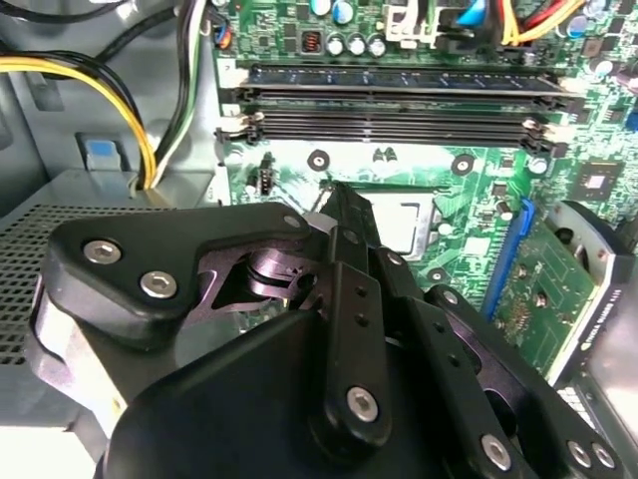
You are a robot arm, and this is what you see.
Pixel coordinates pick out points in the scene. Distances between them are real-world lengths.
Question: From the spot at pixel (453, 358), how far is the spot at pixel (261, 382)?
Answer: around 4.4 centimeters

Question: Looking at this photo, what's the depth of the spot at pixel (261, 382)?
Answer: around 6.9 centimeters

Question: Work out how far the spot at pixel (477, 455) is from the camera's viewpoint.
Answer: around 6.3 centimeters

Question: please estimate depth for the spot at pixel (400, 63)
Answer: around 17.9 centimeters

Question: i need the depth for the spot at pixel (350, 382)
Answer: around 6.7 centimeters

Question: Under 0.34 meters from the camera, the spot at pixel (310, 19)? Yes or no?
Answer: yes

